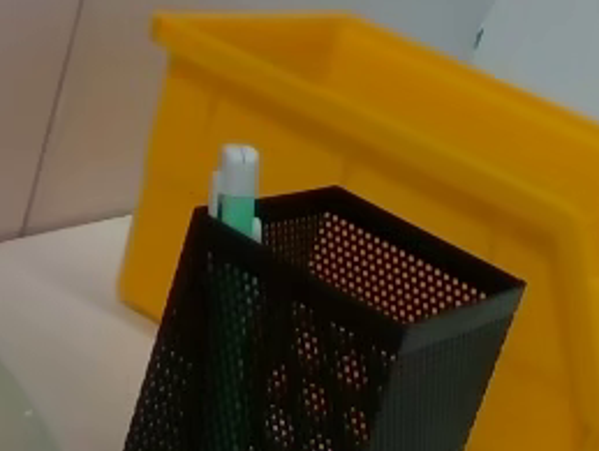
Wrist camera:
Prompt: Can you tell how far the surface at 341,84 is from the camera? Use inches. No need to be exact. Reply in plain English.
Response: From the lens, the surface at 341,84 is about 25 inches away.

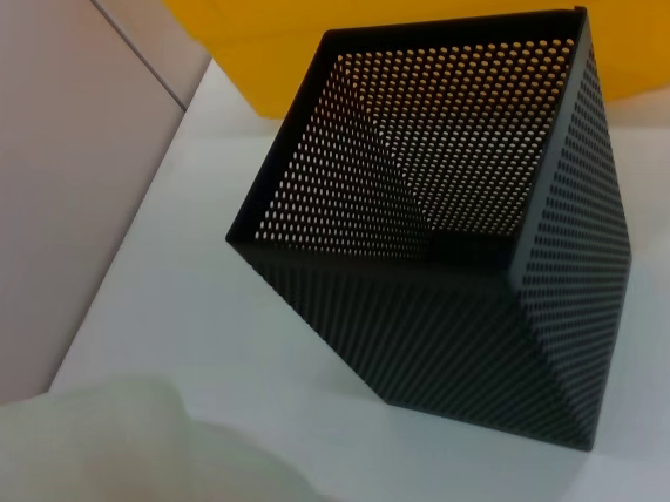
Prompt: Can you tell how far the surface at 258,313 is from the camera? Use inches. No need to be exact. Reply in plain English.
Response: From the lens, the surface at 258,313 is about 12 inches away.

